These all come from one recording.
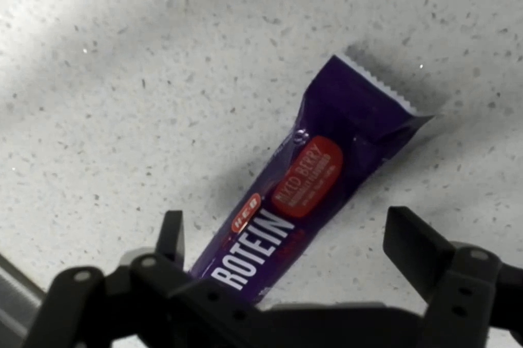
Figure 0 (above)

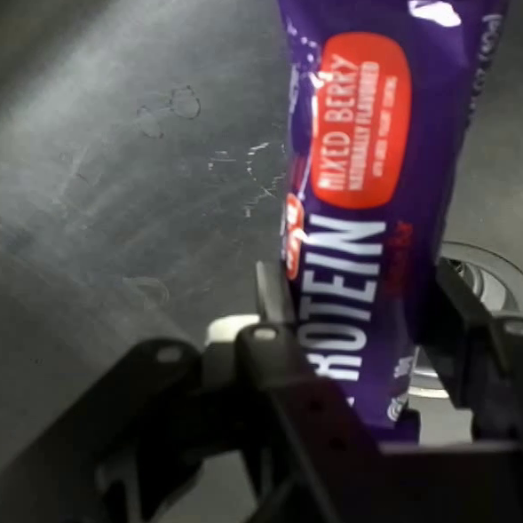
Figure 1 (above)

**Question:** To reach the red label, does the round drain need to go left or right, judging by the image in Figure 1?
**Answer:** left

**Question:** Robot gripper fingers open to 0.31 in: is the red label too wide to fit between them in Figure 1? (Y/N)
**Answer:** Y

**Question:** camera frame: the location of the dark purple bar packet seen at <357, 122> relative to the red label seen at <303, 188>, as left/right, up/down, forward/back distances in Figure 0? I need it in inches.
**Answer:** 0.7 to the right, 1.0 up and 0.4 back

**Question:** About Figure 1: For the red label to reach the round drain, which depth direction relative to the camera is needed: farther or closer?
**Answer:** farther

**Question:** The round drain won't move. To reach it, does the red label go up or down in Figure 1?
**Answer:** down

